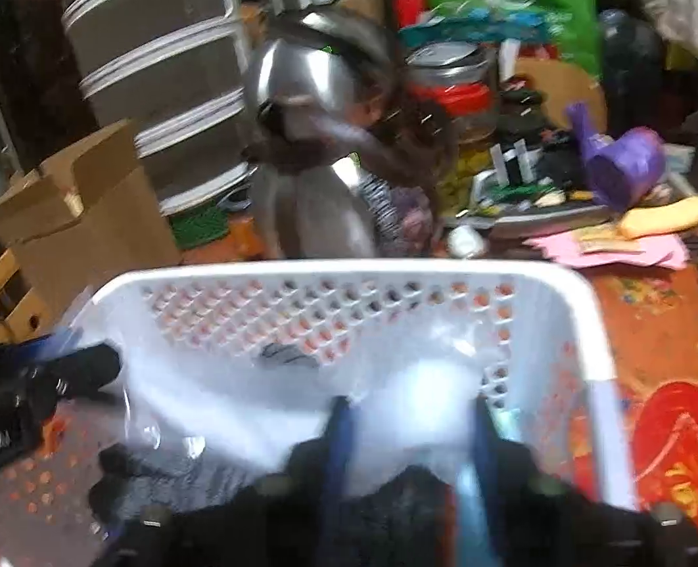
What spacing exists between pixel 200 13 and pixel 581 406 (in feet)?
1.67

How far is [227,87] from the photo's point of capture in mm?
441

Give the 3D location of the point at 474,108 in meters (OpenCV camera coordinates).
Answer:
(0.117, -0.173, 0.355)

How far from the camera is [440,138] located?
234 millimetres

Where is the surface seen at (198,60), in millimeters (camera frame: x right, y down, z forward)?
(-184, -259, 399)

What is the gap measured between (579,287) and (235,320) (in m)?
0.20

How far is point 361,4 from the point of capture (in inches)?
25.85

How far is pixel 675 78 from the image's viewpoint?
0.57 metres

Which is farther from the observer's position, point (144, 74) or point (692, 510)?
point (144, 74)

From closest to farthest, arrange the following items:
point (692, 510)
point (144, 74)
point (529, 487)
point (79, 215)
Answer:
point (529, 487)
point (692, 510)
point (79, 215)
point (144, 74)

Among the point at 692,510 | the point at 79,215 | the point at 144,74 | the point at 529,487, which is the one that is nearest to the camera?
the point at 529,487

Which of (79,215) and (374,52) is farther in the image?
(79,215)

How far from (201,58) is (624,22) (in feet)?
2.77

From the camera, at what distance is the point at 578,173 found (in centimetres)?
37.3

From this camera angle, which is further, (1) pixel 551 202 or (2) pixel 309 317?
(1) pixel 551 202

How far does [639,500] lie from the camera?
17.0 centimetres

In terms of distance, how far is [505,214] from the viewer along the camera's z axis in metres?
0.35

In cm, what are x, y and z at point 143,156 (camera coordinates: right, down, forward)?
(-25.0, -15.2, 42.3)

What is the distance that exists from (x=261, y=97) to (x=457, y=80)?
0.20 metres

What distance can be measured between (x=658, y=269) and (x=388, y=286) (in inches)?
11.72

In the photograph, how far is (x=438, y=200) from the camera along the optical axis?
0.30 metres

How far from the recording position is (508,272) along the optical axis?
0.18 meters

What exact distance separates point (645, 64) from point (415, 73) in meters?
0.68
